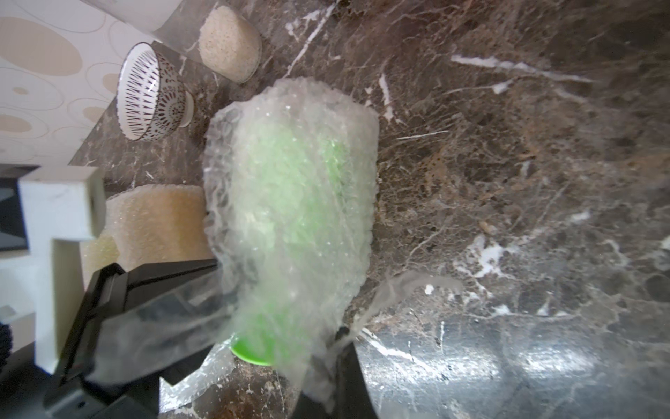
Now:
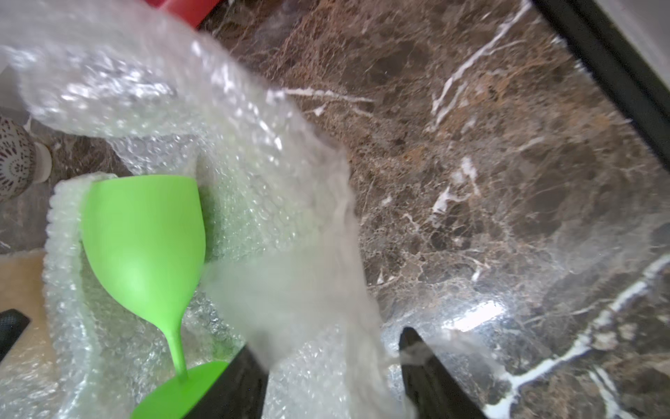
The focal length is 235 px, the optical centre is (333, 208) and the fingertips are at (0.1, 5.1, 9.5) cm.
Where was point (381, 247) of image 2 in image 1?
[555, 272]
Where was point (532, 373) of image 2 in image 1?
out of view
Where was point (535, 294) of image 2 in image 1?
out of view
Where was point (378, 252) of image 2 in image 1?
[548, 277]
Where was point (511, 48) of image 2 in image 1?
out of view
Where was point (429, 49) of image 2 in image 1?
out of view
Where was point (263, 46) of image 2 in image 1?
[436, 3]
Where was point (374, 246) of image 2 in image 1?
[544, 269]
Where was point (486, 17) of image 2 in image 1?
out of view
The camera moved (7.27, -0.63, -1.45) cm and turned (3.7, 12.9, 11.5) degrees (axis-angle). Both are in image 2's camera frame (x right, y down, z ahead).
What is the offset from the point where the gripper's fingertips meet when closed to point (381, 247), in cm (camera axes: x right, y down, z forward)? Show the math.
Match in image 1: (555, 272)
Lens distortion: small
With the camera's turn undone = (555, 272) rotated by (-3.7, -12.9, -11.5) degrees = (481, 242)
Parallax in x = 481 - 381 = 100 px
Pixels from centre = 481 - 333 = 148 px
Depth = (focal length * move right - pixels from centre * move ahead) / parallax = (235 * 7.27 - 148 * (-1.45)) / 100 = (1708.45 - (-214.6)) / 100 = 1923.05 / 100 = 19.2 cm
Right of the camera: about 3.9 cm
Down from the camera: about 3.0 cm
Offset = (right, down, depth) - fingertips = (3.9, 3.0, 19.2) - (0.1, 5.1, 9.5) = (3.8, -2.1, 9.7) cm
Is that point where the fingertips would close? no
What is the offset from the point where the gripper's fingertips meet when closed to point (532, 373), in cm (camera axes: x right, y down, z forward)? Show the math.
Match in image 1: out of view, so can't triangulate
Depth: about 16.6 cm
Right of the camera: about 14.1 cm
Down from the camera: about 11.0 cm
Offset = (right, down, depth) - fingertips = (14.1, 11.0, 16.6) - (0.1, 5.1, 9.5) = (14.0, 5.9, 7.1) cm
Is that point where the fingertips would close? no
